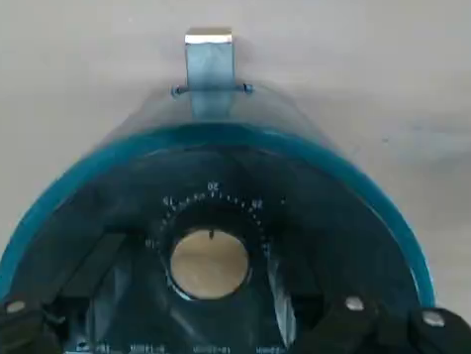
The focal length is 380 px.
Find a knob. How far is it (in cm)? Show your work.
Position in the image: (209, 264)
Edges: (170, 263), (248, 263)
Size in pixels = 248 - 170 = 78 px
Real size ≈ 3.1 cm
Distance from the camera = focal length × real size / size in pixels = 380 × 3.1 / 78 = 15.1 cm
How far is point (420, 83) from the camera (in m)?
0.419
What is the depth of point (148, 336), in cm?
17.6
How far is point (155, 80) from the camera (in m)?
0.418
